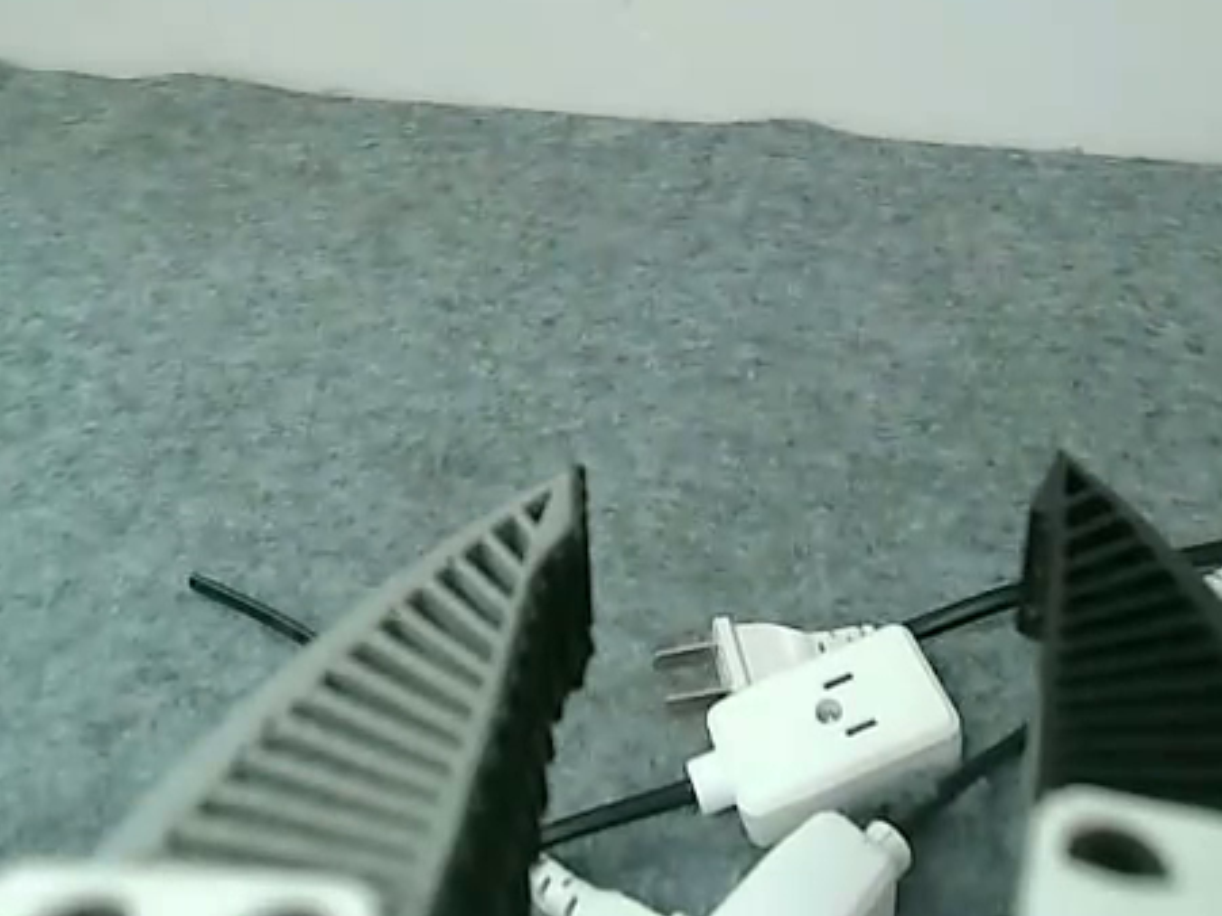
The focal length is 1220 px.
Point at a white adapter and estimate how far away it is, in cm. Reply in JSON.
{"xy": [838, 730], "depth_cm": 25.5}
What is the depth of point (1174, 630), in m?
0.099
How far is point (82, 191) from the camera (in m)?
0.466
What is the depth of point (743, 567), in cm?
31.6
